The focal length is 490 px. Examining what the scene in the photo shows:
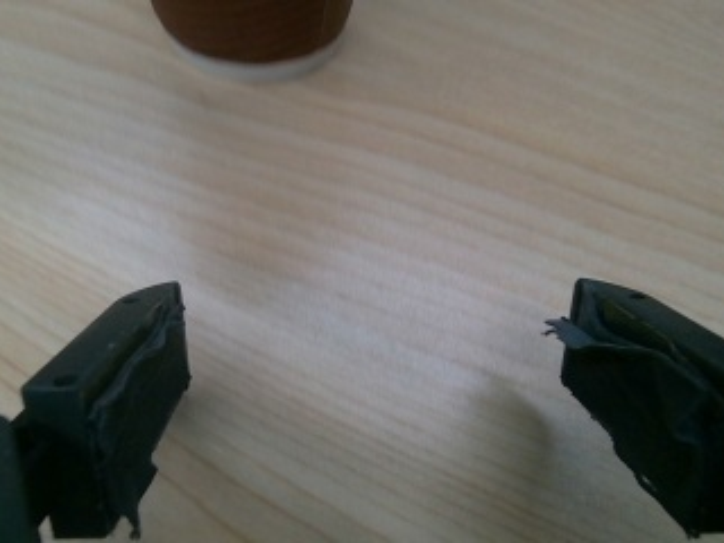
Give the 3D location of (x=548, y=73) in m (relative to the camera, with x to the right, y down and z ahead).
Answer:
(0.064, -0.068, 0.173)

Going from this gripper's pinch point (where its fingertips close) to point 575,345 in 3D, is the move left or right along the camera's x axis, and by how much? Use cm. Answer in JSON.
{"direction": "right", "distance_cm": 3.4}

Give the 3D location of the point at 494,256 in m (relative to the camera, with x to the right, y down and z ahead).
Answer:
(0.034, -0.004, 0.130)

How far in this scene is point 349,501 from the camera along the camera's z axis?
0.095 meters

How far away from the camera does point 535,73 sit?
17.2 cm

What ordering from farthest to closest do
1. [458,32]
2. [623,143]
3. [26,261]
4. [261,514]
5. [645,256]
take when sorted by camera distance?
[458,32]
[623,143]
[645,256]
[26,261]
[261,514]

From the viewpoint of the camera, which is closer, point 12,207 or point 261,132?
point 12,207

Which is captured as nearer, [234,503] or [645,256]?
[234,503]

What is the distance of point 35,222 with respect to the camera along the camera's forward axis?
11.8 cm

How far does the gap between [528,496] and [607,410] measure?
0.030 metres

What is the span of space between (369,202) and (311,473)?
7.1 centimetres

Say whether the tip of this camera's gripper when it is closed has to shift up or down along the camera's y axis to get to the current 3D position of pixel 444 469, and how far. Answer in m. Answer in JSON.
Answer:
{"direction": "down", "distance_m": 0.034}

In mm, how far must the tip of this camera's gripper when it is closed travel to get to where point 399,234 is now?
25

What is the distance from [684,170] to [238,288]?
0.452 ft

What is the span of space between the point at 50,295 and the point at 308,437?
6.8cm

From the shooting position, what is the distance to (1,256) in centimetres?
11.2

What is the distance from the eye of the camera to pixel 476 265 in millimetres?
128

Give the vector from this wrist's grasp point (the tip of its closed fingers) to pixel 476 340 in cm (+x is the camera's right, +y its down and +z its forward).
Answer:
(2.5, 1.0, 0.4)

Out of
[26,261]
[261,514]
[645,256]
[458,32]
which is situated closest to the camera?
[261,514]

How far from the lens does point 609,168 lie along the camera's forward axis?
0.152m

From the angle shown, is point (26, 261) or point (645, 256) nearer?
point (26, 261)

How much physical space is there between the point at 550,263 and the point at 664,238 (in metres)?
0.036

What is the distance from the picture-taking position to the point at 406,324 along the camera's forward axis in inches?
4.58

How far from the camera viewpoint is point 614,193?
14.7 centimetres

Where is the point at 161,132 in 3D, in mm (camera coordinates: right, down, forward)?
(-58, -40, 138)

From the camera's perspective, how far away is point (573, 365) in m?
0.088

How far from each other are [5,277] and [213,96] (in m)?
0.077
